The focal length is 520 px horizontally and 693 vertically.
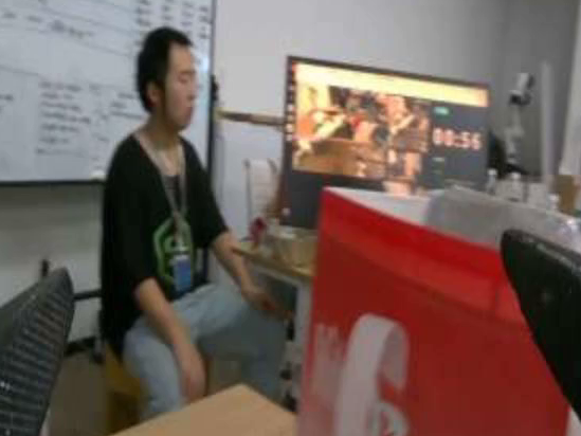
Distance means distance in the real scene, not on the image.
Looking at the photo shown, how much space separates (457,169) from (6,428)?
5.102ft

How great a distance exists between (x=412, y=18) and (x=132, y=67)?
8.762 ft

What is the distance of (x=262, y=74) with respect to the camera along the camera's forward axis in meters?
3.304

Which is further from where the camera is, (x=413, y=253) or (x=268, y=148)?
(x=268, y=148)

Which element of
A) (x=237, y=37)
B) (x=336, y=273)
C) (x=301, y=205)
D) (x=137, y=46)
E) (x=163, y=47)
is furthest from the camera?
(x=237, y=37)

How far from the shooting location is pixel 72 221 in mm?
2620

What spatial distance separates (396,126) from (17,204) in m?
1.870

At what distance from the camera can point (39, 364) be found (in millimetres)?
96

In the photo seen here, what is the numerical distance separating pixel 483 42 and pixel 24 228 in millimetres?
4594

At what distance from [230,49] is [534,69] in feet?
11.931

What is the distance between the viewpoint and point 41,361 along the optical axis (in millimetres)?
97

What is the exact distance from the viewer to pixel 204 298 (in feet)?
5.730

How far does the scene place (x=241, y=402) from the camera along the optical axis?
78.4 cm

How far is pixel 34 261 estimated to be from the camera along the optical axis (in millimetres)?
2497

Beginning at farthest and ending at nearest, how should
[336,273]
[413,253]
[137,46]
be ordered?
[137,46] → [336,273] → [413,253]

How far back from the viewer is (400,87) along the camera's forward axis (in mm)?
1508

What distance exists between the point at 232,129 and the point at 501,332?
2.915 metres

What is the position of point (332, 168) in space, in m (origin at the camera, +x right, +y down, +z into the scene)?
(0.115, -0.100, 1.445)

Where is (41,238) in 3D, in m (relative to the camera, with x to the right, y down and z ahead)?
(-1.268, 0.081, 2.509)

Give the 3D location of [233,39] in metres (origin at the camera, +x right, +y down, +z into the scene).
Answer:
(-0.347, -0.805, 3.096)

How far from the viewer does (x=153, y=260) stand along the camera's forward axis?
5.579ft

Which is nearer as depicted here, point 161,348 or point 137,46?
point 161,348

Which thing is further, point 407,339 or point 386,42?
point 386,42
